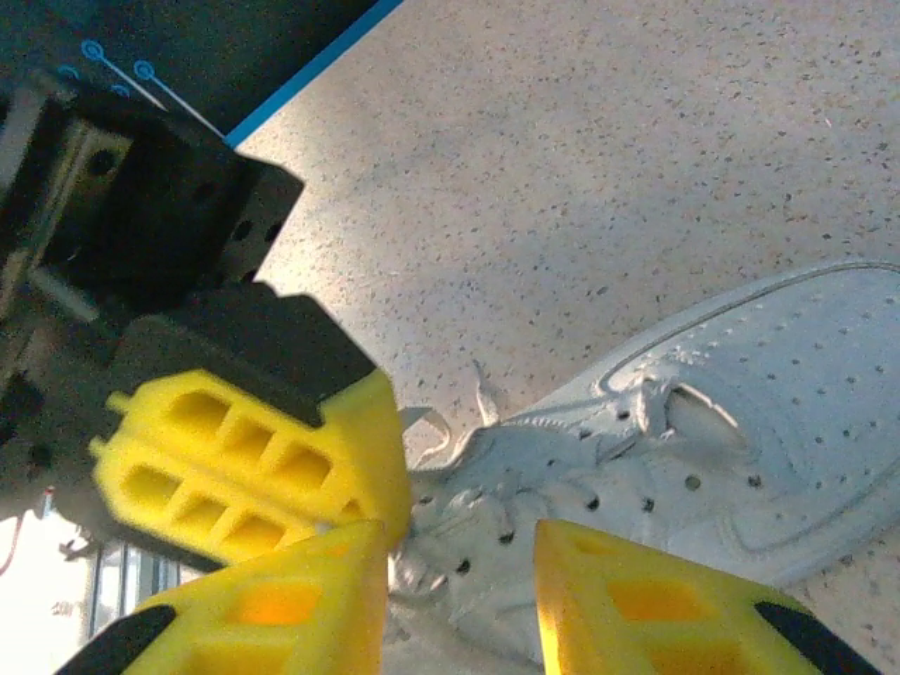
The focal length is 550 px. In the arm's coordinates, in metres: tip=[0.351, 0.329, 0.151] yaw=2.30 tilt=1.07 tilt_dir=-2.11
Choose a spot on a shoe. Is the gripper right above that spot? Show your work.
Shoe: at (729, 442)
Where the gripper would land: (644, 609)
Gap right in the picture ≈ 0.044 m
Gap up in the picture ≈ 0.032 m
Picture right, in the arm's axes = (cos(yaw), sin(yaw)) = (cos(2.30), sin(2.30)) = (-0.666, 0.746)
Picture up, in the arm's axes = (-sin(yaw), cos(yaw)) = (-0.746, -0.666)
Move = gap right × picture right + gap up × picture up = 0.044 × (-0.666, 0.746) + 0.032 × (-0.746, -0.666) = (-0.053, 0.012) m
Target = tip + move = (0.351, 0.329) + (-0.053, 0.012) = (0.298, 0.341) m
Distance to move = √((-0.053)² + 0.012²) = 0.054 m
Lined up (within 0.02 m)? 0.054 ≥ 0.02, so no
